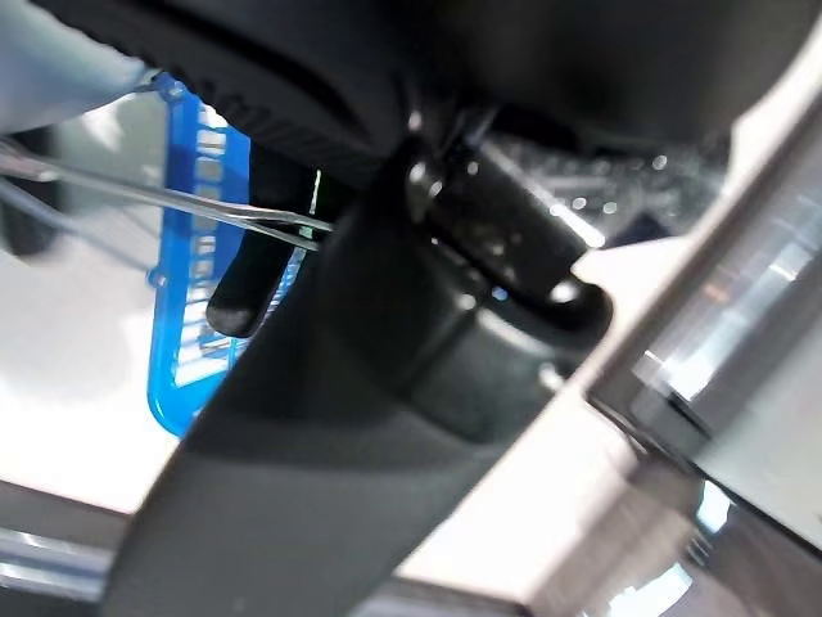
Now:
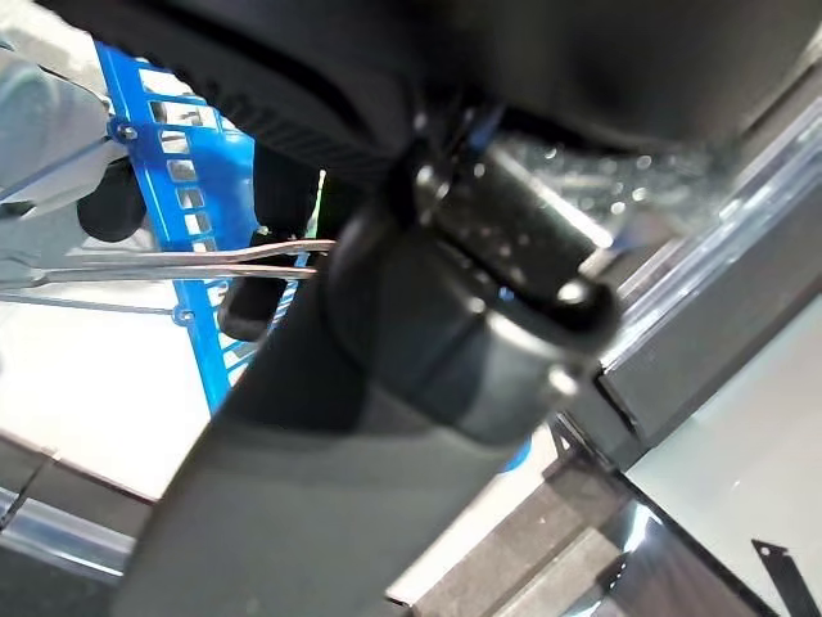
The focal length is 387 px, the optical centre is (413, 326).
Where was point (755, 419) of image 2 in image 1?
[806, 409]
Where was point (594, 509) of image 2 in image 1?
[671, 496]
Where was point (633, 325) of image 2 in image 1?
[700, 354]
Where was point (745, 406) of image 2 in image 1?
[796, 399]
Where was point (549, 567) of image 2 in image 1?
[637, 546]
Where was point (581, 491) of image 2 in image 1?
[657, 481]
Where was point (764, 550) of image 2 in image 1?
out of view
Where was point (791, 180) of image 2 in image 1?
out of view
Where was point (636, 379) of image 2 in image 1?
[706, 396]
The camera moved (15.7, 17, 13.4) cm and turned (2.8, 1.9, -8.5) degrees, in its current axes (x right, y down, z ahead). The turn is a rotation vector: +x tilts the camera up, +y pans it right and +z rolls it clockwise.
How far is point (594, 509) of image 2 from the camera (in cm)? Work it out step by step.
In image 1: (671, 496)
Lens distortion: small
Corrected for the turn = (671, 496) rotated by (-2.8, -1.9, 8.5) degrees = (630, 551)
Disparity in y = 551 − 509 = 42 px
Pixels from centre = 551 − 326 = 225 px
Depth = (focal length × move down − pixels from centre × move ahead) / disparity = (387 × 17 − 225 × 13.4) / 42 = (6579 − 3015) / 42 = 3564 / 42 = 84.9 cm
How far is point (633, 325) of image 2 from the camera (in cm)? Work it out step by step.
In image 1: (700, 354)
Lens distortion: small
Corrected for the turn = (700, 354) rotated by (-2.8, -1.9, 8.5) degrees = (674, 413)
Disparity in y = 413 − 325 = 88 px
Pixels from centre = 413 − 326 = 87 px
Depth = (focal length × move down − pixels from centre × move ahead) / disparity = (387 × 17 − 87 × 13.4) / 88 = (6579 − 1165.8) / 88 = 5413.2 / 88 = 61.5 cm
